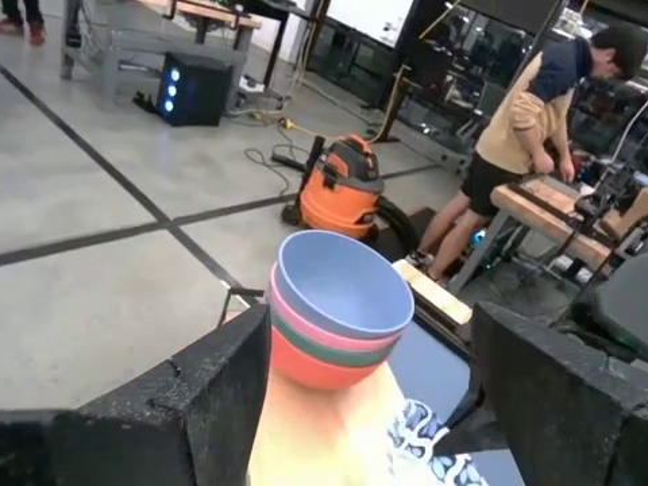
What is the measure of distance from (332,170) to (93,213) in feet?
3.913

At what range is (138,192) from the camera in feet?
7.600

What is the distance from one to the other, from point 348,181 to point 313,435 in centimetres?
197.4

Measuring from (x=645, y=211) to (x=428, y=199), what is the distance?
5.933 feet

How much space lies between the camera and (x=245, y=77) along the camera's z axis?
3.933 metres

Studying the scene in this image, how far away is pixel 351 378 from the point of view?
41.9 cm

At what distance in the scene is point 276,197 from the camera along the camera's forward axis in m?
2.801

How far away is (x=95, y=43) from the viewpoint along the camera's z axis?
2.987 meters

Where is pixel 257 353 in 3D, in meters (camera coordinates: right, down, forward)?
(-0.014, 0.022, 0.089)

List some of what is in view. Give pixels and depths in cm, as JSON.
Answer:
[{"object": "person", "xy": [544, 122], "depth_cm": 186.7}]

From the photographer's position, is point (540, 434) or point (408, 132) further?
point (408, 132)

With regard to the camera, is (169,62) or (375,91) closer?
(169,62)

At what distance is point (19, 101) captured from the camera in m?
2.694

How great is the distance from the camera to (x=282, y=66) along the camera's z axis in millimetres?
4612

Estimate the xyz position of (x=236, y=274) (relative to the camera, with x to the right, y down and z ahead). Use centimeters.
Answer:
(-40.4, 14.8, 204.5)

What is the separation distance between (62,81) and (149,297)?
90.07 inches

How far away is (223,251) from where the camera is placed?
7.040ft

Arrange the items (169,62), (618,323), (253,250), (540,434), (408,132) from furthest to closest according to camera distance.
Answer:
1. (408,132)
2. (169,62)
3. (253,250)
4. (618,323)
5. (540,434)
